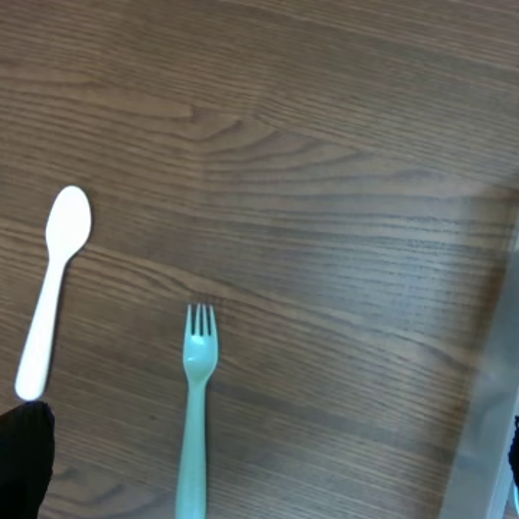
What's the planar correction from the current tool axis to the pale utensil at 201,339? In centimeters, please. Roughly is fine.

Left by 6 cm, down by 13 cm.

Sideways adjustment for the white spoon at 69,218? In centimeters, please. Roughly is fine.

Left by 16 cm.

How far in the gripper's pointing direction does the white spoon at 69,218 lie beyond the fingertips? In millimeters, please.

254 mm.

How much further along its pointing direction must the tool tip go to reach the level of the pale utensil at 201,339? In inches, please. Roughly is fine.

8 in.

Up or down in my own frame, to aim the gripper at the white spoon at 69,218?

Down.

